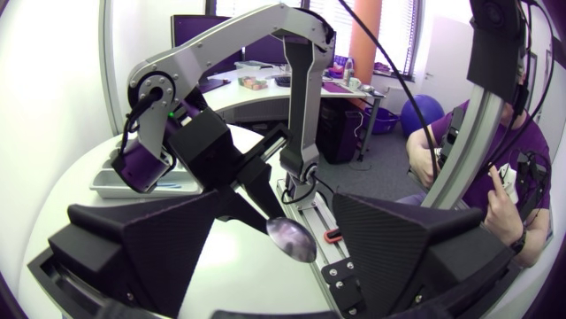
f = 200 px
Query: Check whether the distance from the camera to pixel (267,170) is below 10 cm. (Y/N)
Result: N
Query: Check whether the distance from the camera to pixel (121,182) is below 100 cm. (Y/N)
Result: Y
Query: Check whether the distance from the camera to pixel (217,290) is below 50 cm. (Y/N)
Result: Y
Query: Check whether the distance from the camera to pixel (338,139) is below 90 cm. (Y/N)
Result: N
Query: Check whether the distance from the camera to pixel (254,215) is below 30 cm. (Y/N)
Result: Y
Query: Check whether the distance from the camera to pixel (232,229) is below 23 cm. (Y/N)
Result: N
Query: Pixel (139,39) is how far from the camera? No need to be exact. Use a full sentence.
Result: The range from the camera to pixel (139,39) is 138 cm.
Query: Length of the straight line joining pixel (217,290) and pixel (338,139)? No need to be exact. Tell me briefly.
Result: Straight-line distance, pixel (217,290) to pixel (338,139): 168 cm.
